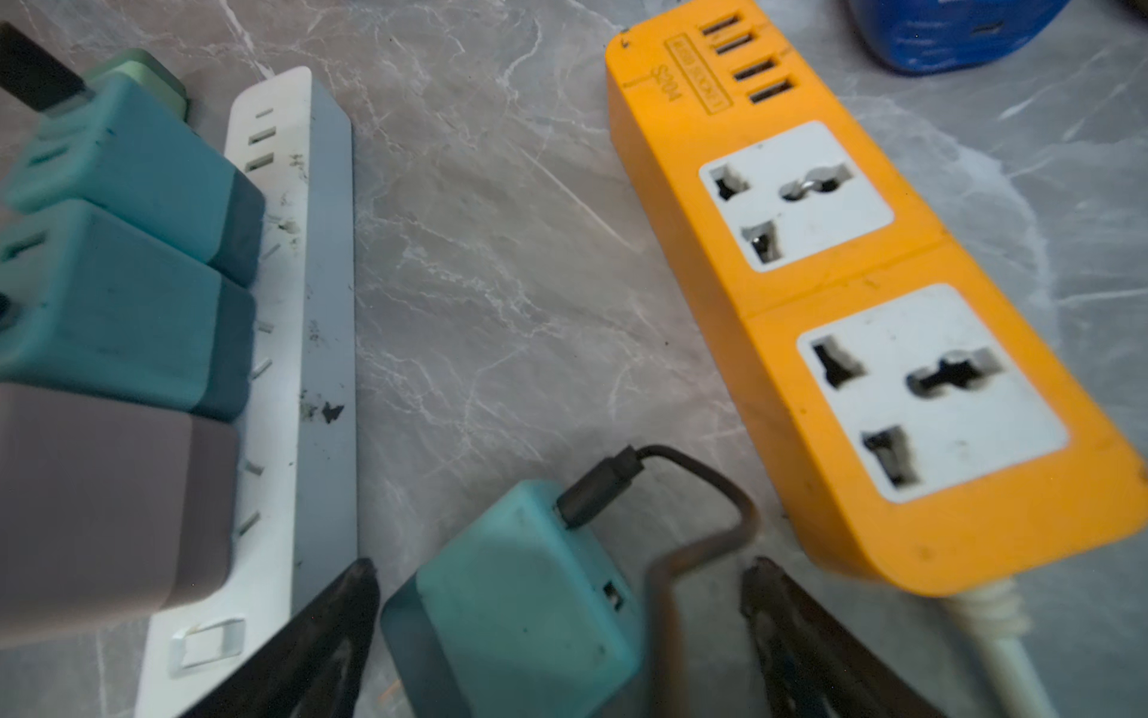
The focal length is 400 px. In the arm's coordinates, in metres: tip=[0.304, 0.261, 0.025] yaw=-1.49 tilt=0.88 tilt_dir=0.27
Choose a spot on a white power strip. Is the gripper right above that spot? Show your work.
White power strip: at (289, 128)
Where the gripper would land: (563, 580)
Error right in the image ≈ -0.109 m
Error up in the image ≈ 0.145 m
Image right, in the arm's axes = (cos(yaw), sin(yaw)) = (cos(-1.49), sin(-1.49)) = (0.081, -0.997)
Image up, in the arm's axes = (-sin(yaw), cos(yaw)) = (0.997, 0.081)
Move = error right · image right + error up · image up = -0.109 · (0.081, -0.997) + 0.145 · (0.997, 0.081) = (0.136, 0.120) m
Target = tip + move = (0.304, 0.261) + (0.136, 0.120) = (0.440, 0.381) m
Length of the move = √(0.136² + 0.120²) = 0.181 m
Lined up (within 0.02 m)? 0.181 ≥ 0.02, so no
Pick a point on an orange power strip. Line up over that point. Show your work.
Orange power strip: at (950, 465)
Where the gripper would land: (563, 580)
Error right in the image ≈ 0.076 m
Error up in the image ≈ 0.021 m
Image right, in the arm's axes = (cos(yaw), sin(yaw)) = (cos(-1.49), sin(-1.49)) = (0.081, -0.997)
Image up, in the arm's axes = (-sin(yaw), cos(yaw)) = (0.997, 0.081)
Move = error right · image right + error up · image up = 0.076 · (0.081, -0.997) + 0.021 · (0.997, 0.081) = (0.027, -0.074) m
Target = tip + move = (0.304, 0.261) + (0.027, -0.074) = (0.331, 0.187) m
Length of the move = √(0.027² + (-0.074)²) = 0.079 m
Already lined up (within 0.02 m)? 0.079 ≥ 0.02, so no
